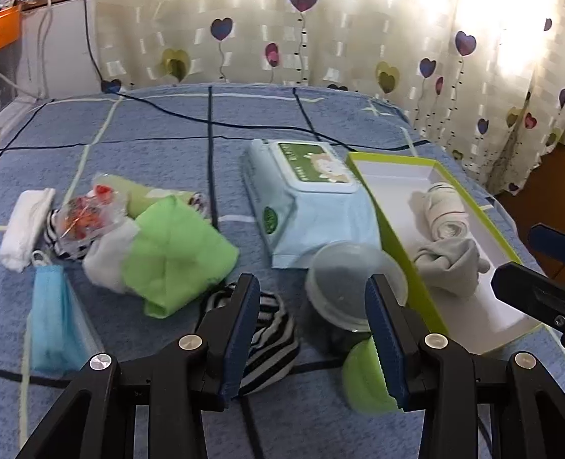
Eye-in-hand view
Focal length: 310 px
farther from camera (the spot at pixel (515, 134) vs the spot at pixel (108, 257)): The spot at pixel (515, 134)
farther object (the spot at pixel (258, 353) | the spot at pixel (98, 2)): The spot at pixel (98, 2)
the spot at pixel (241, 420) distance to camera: 17 cm
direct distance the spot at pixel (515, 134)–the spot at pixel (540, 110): 13 cm
